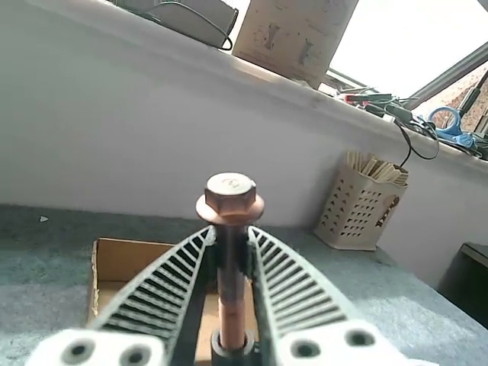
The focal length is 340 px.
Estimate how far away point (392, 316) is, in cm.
51.8
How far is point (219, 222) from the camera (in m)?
0.112
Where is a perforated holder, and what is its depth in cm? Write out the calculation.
Location: (360, 207)
Opposite edges: (344, 248), (372, 179)
Size in pixels = √((372 - 344)² + (248 - 179)²) = 74 px
True size ≈ 15.2 cm
Depth = focal length · true size / size in pixels = 340 · 15.2 / 74 = 69.8 cm
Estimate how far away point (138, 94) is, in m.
0.453
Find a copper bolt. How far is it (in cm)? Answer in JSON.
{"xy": [229, 205], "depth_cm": 11.2}
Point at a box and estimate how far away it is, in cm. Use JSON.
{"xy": [117, 259], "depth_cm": 36.1}
